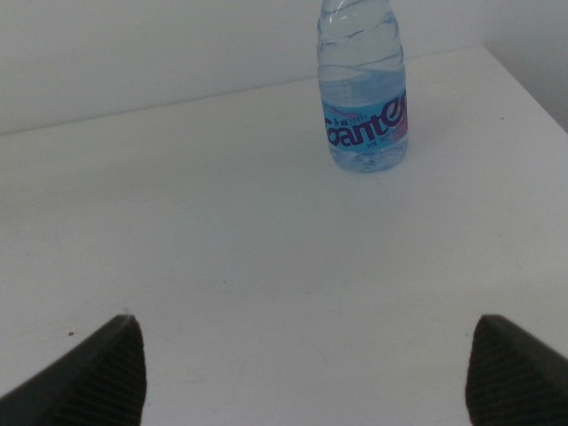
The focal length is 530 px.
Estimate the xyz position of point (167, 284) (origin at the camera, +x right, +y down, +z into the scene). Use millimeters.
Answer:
(-80, 49, 368)

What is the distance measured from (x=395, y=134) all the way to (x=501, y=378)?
12.75 inches

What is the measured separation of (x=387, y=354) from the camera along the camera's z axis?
0.950 ft

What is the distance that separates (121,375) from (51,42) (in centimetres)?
57.5

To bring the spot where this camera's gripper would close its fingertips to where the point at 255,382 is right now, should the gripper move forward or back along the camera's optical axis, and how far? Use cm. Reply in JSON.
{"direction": "forward", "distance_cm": 17.2}

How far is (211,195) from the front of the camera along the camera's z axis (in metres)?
0.449

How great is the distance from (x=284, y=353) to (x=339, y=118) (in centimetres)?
18.6

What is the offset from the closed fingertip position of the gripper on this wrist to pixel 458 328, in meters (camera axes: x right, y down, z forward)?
(0.090, 0.032, 0.177)

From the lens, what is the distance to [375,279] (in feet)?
1.105

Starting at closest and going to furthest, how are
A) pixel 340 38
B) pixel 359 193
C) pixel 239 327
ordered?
pixel 239 327, pixel 340 38, pixel 359 193

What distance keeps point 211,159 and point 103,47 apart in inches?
8.12

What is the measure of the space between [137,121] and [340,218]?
306 millimetres

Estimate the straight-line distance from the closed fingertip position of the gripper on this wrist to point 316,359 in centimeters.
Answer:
18.4

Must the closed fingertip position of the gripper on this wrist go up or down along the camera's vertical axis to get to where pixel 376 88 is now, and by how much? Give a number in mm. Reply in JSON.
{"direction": "up", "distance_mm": 121}

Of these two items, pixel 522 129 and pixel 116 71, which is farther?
pixel 116 71

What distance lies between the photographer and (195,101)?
0.614m

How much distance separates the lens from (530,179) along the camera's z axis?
39.1 cm

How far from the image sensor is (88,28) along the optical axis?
0.577 metres

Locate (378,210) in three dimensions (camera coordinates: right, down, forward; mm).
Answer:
(69, -2, 393)

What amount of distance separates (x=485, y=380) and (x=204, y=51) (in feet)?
1.787

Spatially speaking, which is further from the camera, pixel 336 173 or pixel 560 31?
pixel 560 31

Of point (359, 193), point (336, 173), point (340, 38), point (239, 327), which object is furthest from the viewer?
point (336, 173)

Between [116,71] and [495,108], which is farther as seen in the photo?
[116,71]

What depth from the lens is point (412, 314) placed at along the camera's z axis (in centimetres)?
30.9

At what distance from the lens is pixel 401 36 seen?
590mm

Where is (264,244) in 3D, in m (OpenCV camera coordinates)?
(-0.014, 0.023, 0.385)

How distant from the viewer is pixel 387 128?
1.321ft
